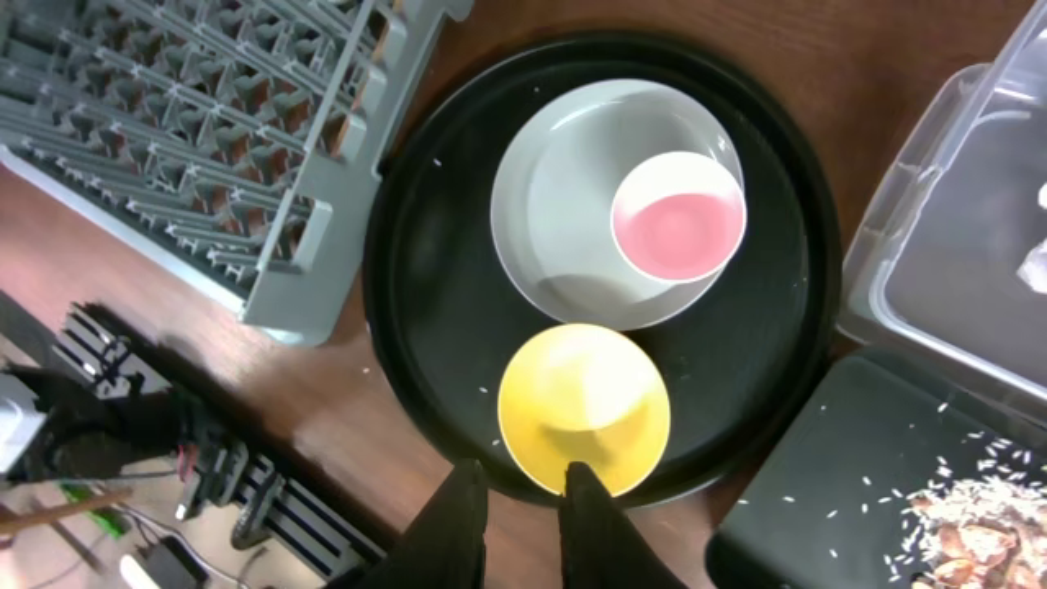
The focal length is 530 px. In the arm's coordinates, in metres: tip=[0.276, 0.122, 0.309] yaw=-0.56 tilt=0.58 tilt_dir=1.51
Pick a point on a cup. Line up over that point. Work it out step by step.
Cup: pixel (678, 206)
Going straight down, the gripper lands at: (644, 375)
Error right in the image ≈ 0.025 m
Error up in the image ≈ 0.103 m
Image right, in the arm's axes = (cos(yaw), sin(yaw)) = (cos(-0.56), sin(-0.56)) = (0.847, -0.531)
Image up, in the arm's axes = (-sin(yaw), cos(yaw)) = (0.531, 0.847)
Move = error right · image right + error up · image up = 0.025 · (0.847, -0.531) + 0.103 · (0.531, 0.847) = (0.076, 0.074) m
Goal = tip + move = (0.276, 0.122) + (0.076, 0.074) = (0.352, 0.196) m
Distance to move = √(0.076² + 0.074²) = 0.106 m
Lined up already (within 0.02 m)? 0.106 ≥ 0.02, so no
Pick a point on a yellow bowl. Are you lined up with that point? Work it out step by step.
Yellow bowl: pixel (583, 395)
Going straight down, the gripper lands at: (644, 375)
Error right in the image ≈ -0.049 m
Error up in the image ≈ -0.019 m
Image right, in the arm's axes = (cos(yaw), sin(yaw)) = (cos(-0.56), sin(-0.56)) = (0.847, -0.531)
Image up, in the arm's axes = (-sin(yaw), cos(yaw)) = (0.531, 0.847)
Move = error right · image right + error up · image up = -0.049 · (0.847, -0.531) + (-0.019) · (0.531, 0.847) = (-0.052, 0.010) m
Goal = tip + move = (0.276, 0.122) + (-0.052, 0.010) = (0.224, 0.132) m
Distance to move = √((-0.052)² + 0.010²) = 0.053 m
Lined up (within 0.02 m)? 0.053 ≥ 0.02, so no
